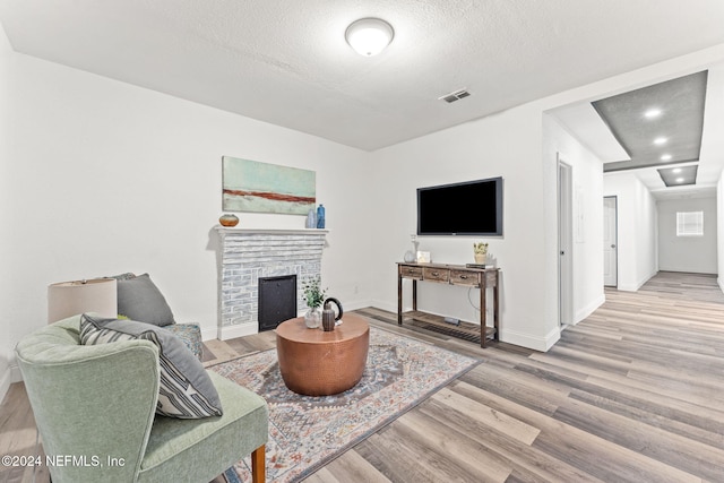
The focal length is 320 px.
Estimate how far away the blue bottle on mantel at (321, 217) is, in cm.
444.3
